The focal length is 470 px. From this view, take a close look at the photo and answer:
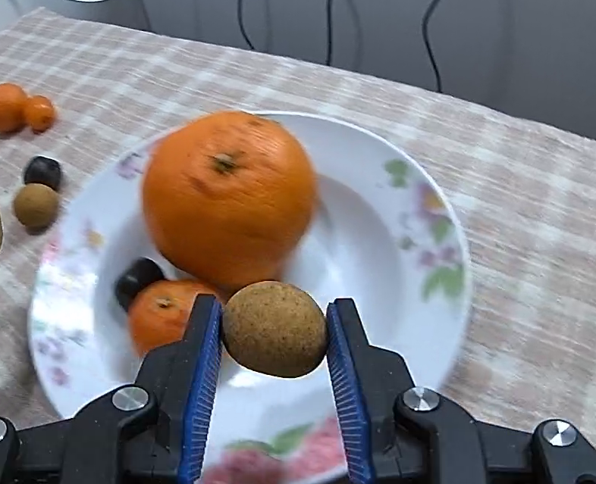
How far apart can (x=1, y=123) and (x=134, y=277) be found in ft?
0.669

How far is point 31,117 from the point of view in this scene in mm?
284

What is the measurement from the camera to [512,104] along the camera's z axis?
0.438 meters

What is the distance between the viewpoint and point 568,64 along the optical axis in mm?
368

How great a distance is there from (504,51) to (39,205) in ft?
1.378

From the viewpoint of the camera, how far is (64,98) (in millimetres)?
312

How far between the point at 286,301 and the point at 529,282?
0.451ft

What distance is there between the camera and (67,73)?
0.335 m

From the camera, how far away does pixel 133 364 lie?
176 mm

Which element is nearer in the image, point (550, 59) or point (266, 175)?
point (266, 175)

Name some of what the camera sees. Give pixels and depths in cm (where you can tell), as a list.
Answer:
- plate (417, 260): 18.2 cm
- small brown round fruit (274, 329): 11.0 cm
- mandarin (163, 313): 16.0 cm
- kiwi (36, 207): 22.6 cm
- dark plum (138, 279)

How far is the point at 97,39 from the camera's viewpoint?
362 mm

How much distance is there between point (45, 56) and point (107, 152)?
0.181m

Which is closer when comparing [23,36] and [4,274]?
[4,274]

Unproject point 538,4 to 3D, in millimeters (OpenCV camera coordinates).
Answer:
(222, -207, 341)

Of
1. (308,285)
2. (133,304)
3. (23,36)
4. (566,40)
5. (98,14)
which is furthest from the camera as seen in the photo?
(98,14)

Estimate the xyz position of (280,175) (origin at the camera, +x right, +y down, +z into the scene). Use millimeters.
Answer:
(-6, -24, 170)

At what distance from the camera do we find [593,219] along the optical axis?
0.212 metres
